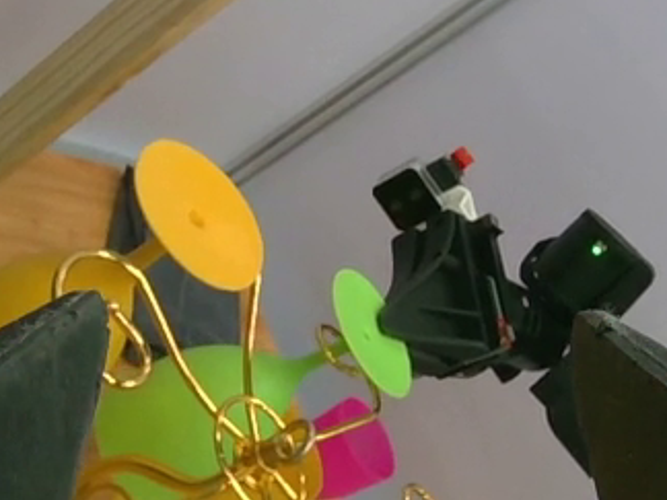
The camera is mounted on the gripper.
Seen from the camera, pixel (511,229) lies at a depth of 38.2 inches.
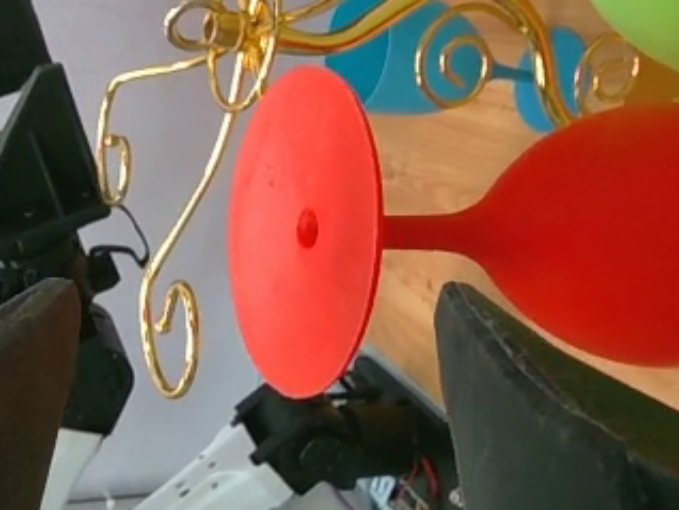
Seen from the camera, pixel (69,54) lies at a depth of 31.5 inches.
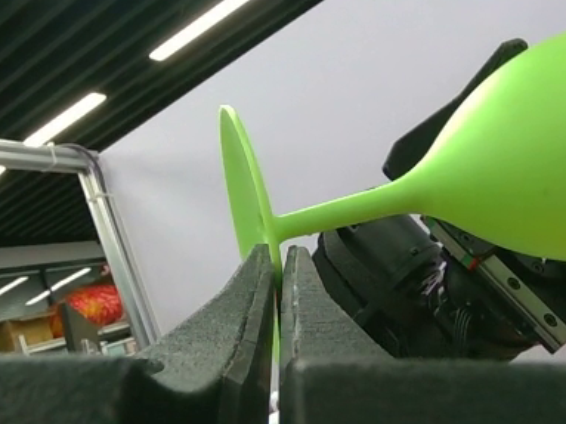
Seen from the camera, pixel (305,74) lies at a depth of 31.8 inches.
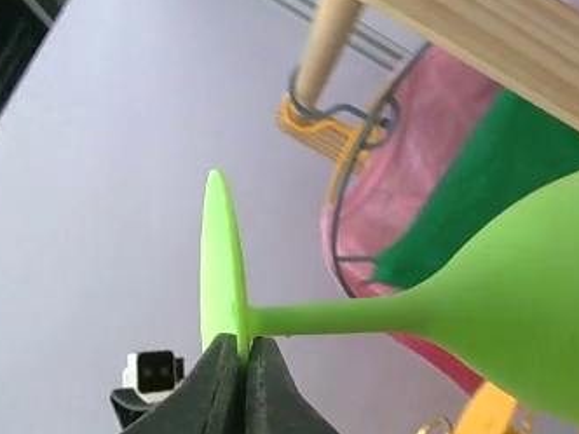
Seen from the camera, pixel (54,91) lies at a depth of 38.4 inches.
